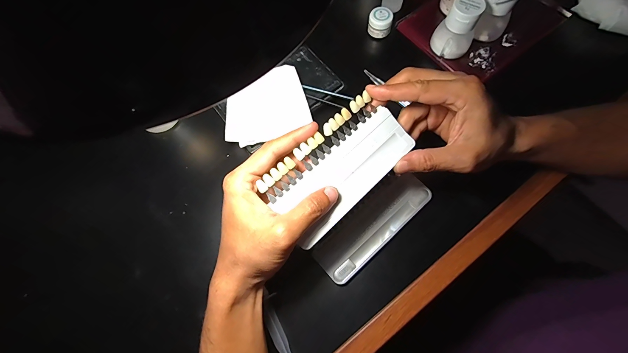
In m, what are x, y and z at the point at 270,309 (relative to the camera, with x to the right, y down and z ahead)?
(-0.045, 0.136, 0.282)

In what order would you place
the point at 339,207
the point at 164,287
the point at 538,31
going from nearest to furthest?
the point at 339,207 → the point at 164,287 → the point at 538,31

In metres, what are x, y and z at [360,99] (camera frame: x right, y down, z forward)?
(0.045, -0.074, 0.265)

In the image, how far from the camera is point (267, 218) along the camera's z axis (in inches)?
8.83

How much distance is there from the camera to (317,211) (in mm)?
227

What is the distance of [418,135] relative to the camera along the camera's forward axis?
294mm

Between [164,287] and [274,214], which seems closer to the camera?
[274,214]

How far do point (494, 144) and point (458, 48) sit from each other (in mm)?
189

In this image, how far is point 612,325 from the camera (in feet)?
0.758

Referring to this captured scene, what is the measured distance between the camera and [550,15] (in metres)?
0.397

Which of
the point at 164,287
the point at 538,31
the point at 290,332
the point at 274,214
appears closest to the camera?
the point at 274,214

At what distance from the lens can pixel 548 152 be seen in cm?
27.4

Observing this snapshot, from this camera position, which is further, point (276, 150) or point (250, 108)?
point (250, 108)

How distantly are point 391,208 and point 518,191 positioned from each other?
5.85 inches

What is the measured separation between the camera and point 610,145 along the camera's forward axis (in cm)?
26.9

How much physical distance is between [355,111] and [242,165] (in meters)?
0.118

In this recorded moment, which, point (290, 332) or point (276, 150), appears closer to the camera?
point (276, 150)

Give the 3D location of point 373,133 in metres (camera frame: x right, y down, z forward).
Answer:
(0.057, -0.041, 0.267)

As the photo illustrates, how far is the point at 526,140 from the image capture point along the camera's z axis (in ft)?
0.868

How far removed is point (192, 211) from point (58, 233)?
0.142m

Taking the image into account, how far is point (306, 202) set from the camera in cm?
22.9

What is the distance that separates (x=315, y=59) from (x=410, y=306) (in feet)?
1.062

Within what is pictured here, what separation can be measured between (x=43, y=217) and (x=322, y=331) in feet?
1.499
